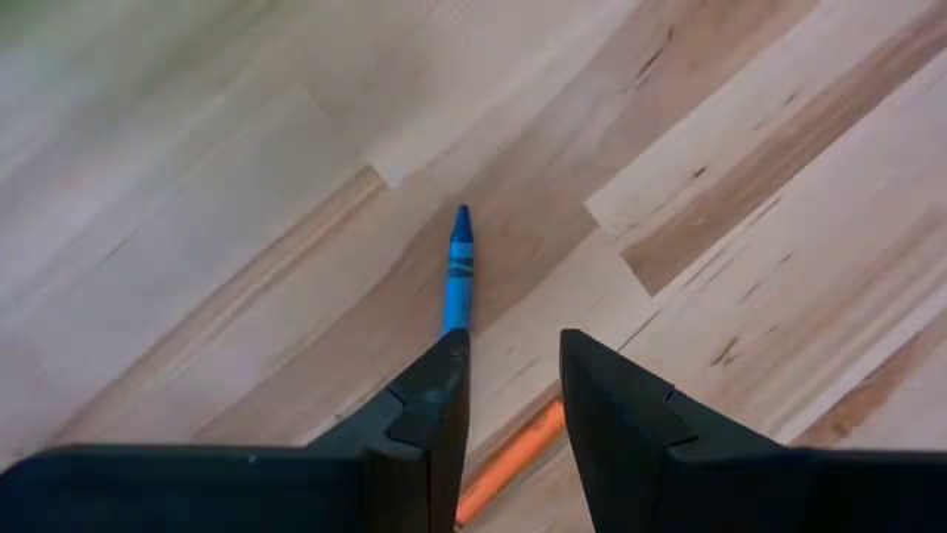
Scanning the photo bottom row first and moving up, which gets encountered later, the blue crayon located at (460, 274) or the orange crayon located at (509, 459)?
Answer:
the blue crayon
Cropping away the upper part of the picture bit by bit, which of the blue crayon located at (460, 274) or the orange crayon located at (509, 459) is the last to remain?
Answer:
the orange crayon
